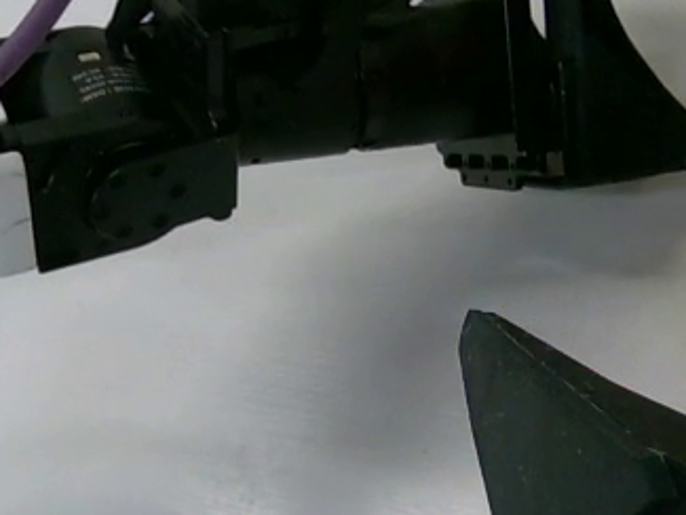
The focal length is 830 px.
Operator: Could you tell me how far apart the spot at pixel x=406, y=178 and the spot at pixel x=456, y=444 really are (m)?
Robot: 0.146 m
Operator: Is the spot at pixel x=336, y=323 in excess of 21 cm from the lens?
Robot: yes
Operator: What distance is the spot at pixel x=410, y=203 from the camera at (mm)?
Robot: 444 mm
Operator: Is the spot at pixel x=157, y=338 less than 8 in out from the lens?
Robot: no
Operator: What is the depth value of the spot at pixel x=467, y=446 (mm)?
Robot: 379 mm
